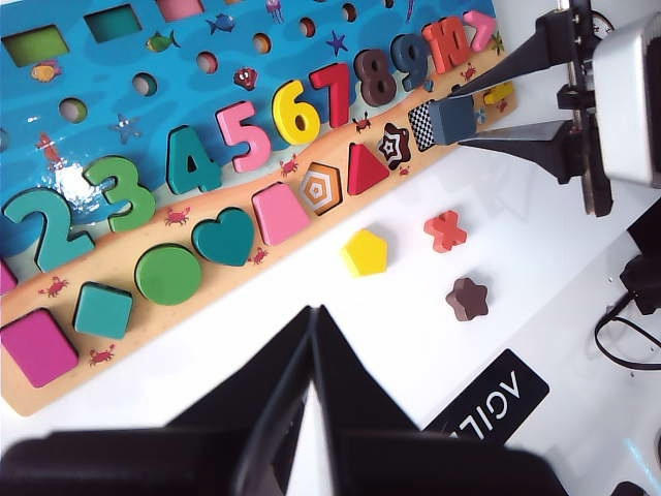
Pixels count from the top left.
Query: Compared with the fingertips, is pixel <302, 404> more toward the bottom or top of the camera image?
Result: bottom
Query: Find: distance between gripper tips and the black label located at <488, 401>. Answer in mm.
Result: 336
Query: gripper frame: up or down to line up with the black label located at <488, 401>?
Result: down
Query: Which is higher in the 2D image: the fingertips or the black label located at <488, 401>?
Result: the fingertips
